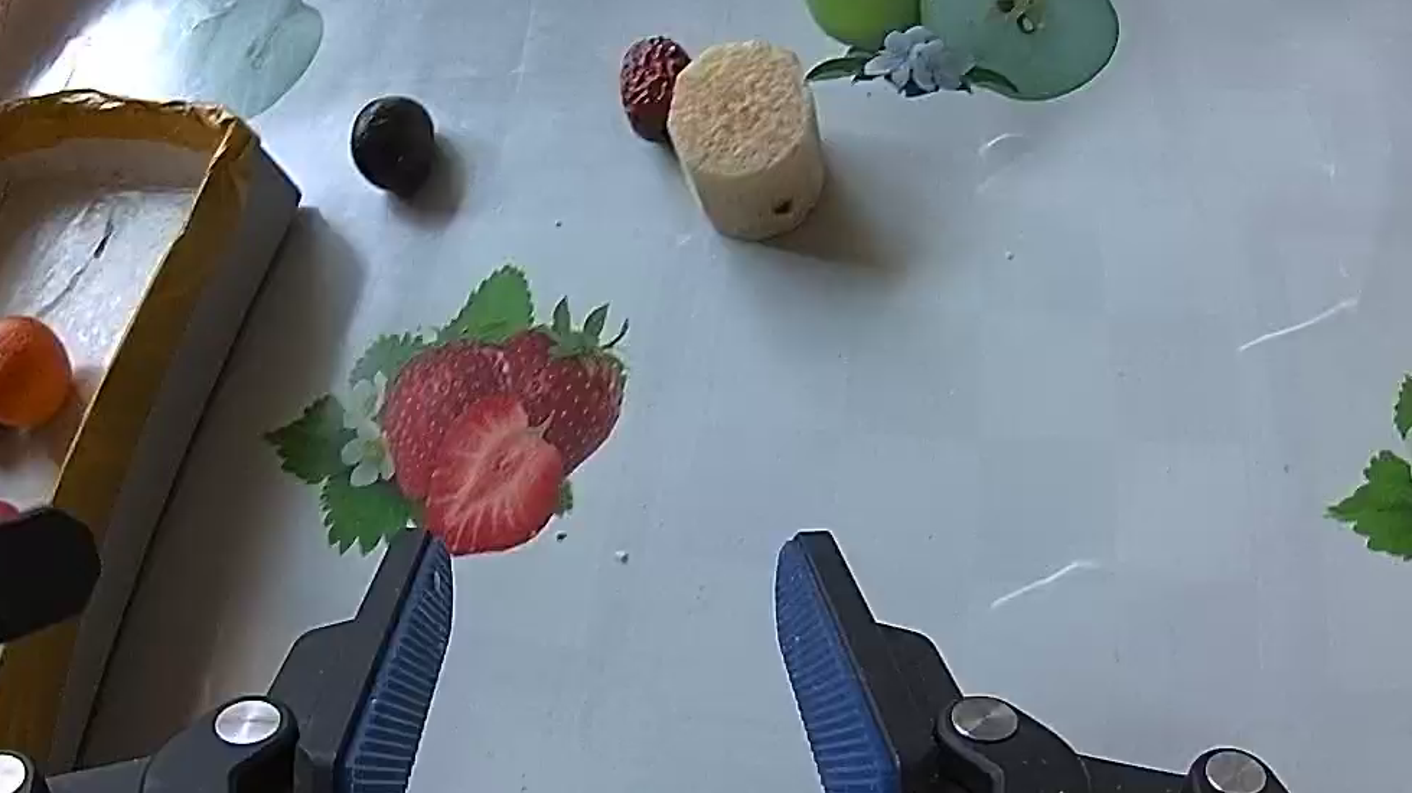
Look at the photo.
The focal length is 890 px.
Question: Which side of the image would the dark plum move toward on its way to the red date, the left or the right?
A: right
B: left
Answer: A: right

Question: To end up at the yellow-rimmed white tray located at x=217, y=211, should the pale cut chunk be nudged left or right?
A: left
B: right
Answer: A: left

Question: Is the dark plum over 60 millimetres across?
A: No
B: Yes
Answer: A: No

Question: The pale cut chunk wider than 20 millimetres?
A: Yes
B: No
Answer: A: Yes

